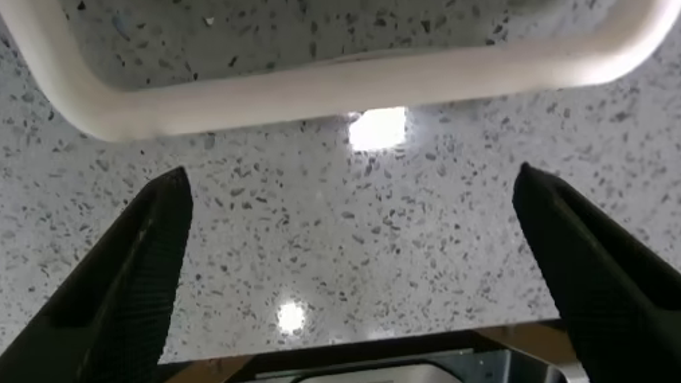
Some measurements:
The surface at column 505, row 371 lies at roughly 31.5 centimeters from the camera.
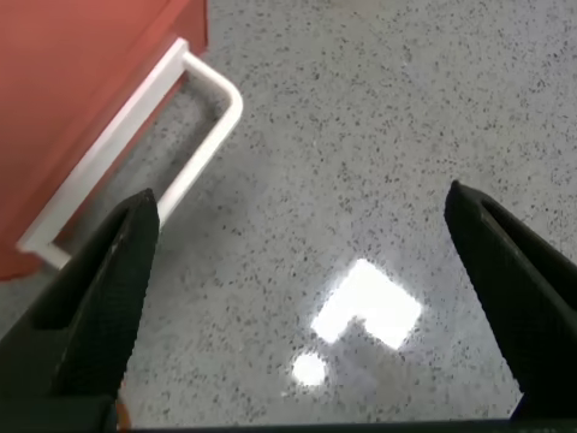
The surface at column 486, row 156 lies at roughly 31.5 centimeters from the camera.
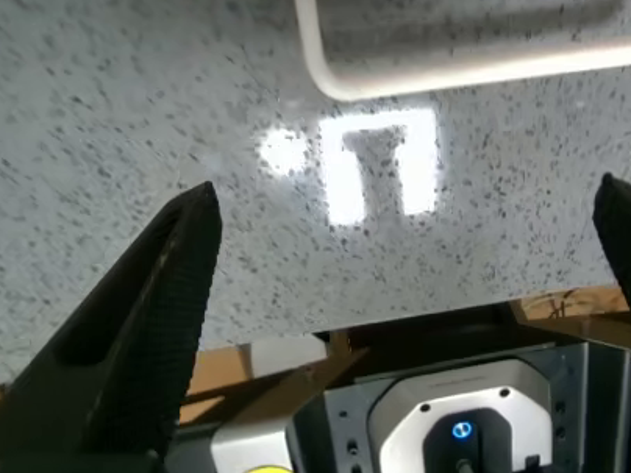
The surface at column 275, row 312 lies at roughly 27.8 centimeters from the camera.
